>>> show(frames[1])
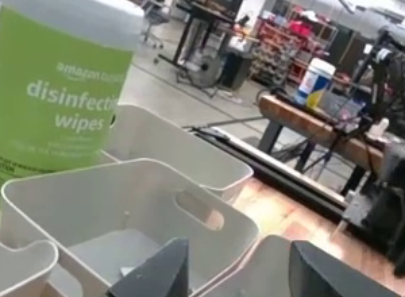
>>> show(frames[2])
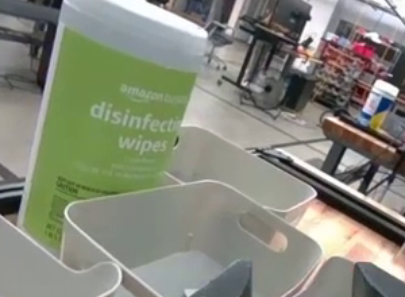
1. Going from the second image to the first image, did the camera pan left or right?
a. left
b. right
b
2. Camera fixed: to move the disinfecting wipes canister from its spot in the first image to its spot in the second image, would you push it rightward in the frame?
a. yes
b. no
a
